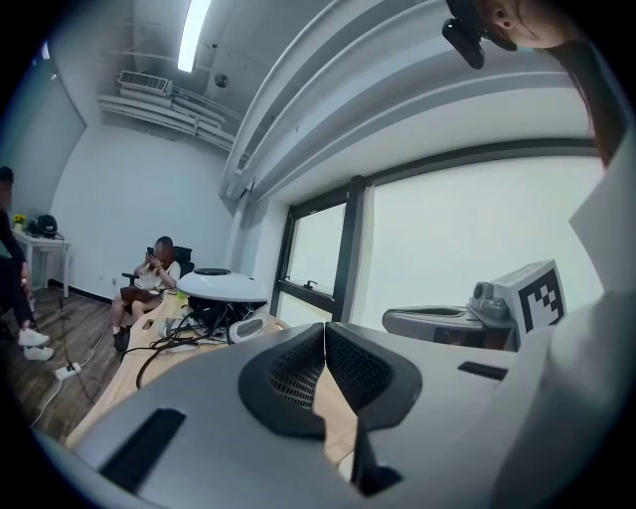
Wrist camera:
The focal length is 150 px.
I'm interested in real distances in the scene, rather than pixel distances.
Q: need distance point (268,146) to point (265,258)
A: 104.6 centimetres
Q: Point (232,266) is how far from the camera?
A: 182.1 centimetres
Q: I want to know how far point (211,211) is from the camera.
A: 198.0 centimetres
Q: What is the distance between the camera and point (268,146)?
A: 100.9 centimetres
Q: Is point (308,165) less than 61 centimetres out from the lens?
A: no
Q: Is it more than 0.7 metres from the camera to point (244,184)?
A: yes
